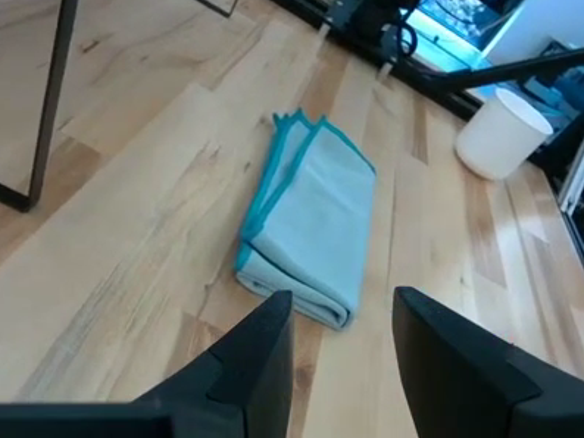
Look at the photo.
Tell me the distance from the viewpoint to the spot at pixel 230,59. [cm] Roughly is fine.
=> 51 cm.
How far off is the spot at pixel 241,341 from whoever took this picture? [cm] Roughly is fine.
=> 8 cm.
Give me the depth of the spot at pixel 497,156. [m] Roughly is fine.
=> 0.59 m.
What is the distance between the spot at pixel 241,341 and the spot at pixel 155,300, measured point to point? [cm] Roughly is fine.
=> 20 cm.
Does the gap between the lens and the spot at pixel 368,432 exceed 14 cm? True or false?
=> True.
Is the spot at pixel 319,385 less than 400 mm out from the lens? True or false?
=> True.
